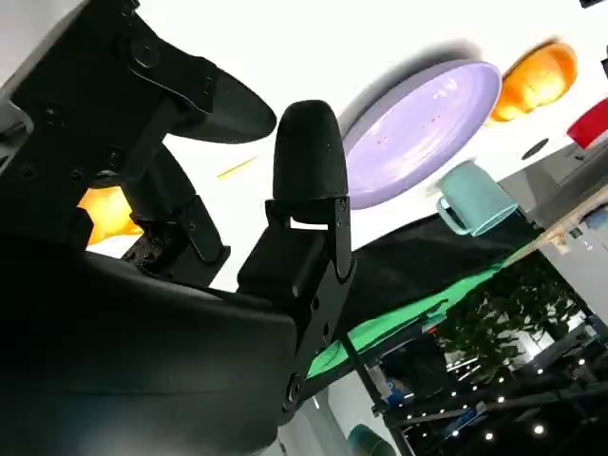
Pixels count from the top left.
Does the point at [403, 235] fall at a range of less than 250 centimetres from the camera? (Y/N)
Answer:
Y
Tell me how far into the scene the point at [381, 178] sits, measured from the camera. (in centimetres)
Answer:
43.4 centimetres
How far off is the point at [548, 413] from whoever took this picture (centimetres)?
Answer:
443.0 centimetres
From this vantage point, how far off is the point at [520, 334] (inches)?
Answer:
154.7 inches
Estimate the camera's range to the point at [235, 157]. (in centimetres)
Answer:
28.3 centimetres
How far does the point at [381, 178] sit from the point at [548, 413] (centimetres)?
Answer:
540.1 centimetres
